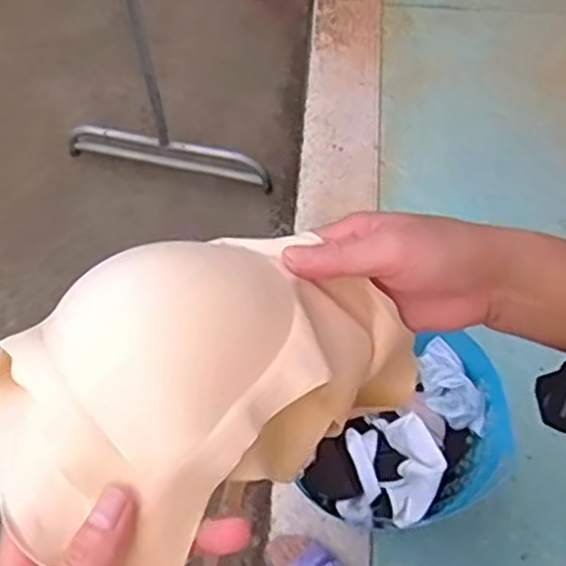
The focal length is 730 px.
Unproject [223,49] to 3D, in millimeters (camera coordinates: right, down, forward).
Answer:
(-177, -689, 2093)

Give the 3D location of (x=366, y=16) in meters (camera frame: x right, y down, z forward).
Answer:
(0.233, -0.758, 2.038)

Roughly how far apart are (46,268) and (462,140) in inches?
42.44

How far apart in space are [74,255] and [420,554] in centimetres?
100.1

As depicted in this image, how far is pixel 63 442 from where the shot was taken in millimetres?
304

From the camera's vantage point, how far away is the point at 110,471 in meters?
0.30

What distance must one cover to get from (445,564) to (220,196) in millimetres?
962

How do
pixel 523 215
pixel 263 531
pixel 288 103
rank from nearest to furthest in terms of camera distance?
pixel 263 531 → pixel 523 215 → pixel 288 103

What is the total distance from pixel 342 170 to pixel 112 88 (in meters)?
0.68

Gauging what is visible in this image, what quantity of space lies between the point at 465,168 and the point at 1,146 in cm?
124.5

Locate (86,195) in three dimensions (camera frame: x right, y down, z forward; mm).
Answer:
(-501, -224, 1800)

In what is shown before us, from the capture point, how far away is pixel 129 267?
0.36m

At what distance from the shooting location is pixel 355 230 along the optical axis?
39.6 cm

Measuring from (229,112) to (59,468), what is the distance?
68.53 inches

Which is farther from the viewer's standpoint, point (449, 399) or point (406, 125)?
point (406, 125)

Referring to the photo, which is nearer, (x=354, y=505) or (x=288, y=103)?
(x=354, y=505)

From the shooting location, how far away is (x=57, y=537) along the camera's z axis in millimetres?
299

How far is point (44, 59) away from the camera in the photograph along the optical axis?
192.6 centimetres

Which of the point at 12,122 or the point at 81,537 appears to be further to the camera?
the point at 12,122

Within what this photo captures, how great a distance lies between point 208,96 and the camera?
77.51 inches

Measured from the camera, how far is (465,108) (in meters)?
1.85

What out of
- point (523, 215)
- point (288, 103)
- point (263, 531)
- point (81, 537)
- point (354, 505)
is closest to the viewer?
point (81, 537)

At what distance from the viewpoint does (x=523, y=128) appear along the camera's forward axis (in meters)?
1.85
